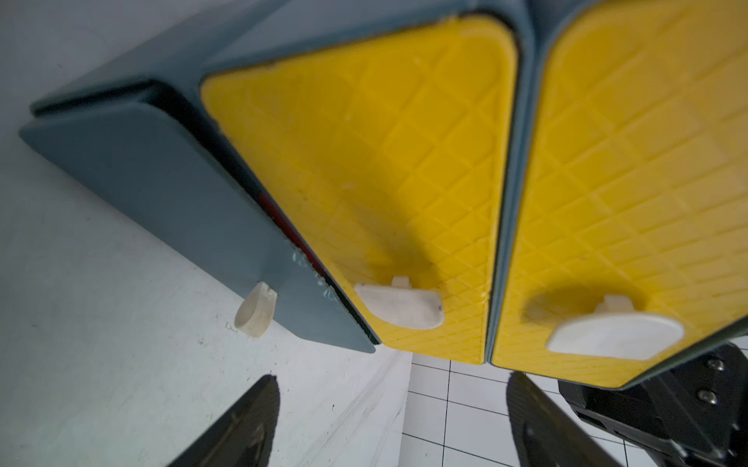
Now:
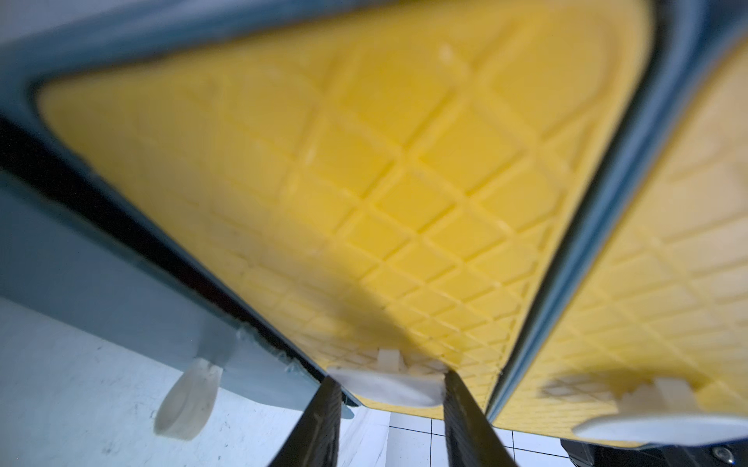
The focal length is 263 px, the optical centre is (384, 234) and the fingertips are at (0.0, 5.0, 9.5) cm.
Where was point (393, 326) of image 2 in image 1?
[403, 252]
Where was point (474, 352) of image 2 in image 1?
[465, 277]
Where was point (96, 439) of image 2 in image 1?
[194, 332]
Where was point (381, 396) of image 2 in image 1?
[394, 315]
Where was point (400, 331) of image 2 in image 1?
[408, 257]
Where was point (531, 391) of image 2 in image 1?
[514, 315]
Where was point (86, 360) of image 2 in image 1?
[186, 275]
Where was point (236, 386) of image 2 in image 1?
[284, 318]
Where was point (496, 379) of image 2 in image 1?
[486, 306]
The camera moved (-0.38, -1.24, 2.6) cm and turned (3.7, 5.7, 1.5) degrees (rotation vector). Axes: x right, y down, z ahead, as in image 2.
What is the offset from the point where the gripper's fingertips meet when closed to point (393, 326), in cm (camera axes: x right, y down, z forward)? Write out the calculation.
Match in image 1: (403, 252)
Lens distortion: small
Without the rotation = (403, 252) rotated by (-3.7, -5.7, -1.5) degrees = (378, 269)
Parallax in y = 269 - 326 = -57 px
Pixels from centre = 269 - 234 = 35 px
Depth = (focal length · move down - pixels from centre · move ahead) / parallax = (263 · (-1.24) - 35 · 2.6) / (-57) = (-326.12 - 91) / (-57) = -417.12 / (-57) = 7.3 cm
Right of the camera ≈ 0.3 cm
Down from the camera ≈ 2.4 cm
From the fingertips = (right, down, depth) - fingertips = (0.3, 2.4, 7.3) - (0.0, 5.0, 9.5) = (0.3, -2.6, -2.2) cm
Between the fingers? no
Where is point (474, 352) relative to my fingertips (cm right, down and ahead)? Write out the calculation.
Match in image 1: (465, 277)
Lens distortion: small
Without the rotation = (465, 277) rotated by (-3.7, -5.7, -1.5) degrees = (439, 292)
Parallax in y = 292 - 352 = -60 px
Pixels from centre = 292 - 234 = 58 px
Depth = (focal length · move down - pixels from centre · move ahead) / parallax = (263 · (-1.24) - 58 · 2.6) / (-60) = (-326.12 - 150.8) / (-60) = -476.92 / (-60) = 7.9 cm
Right of the camera ≈ 2.7 cm
Down from the camera ≈ 3.4 cm
From the fingertips = (right, down, depth) - fingertips = (2.7, 3.4, 7.9) - (0.0, 5.0, 9.5) = (2.7, -1.6, -1.6) cm
Between the fingers? no
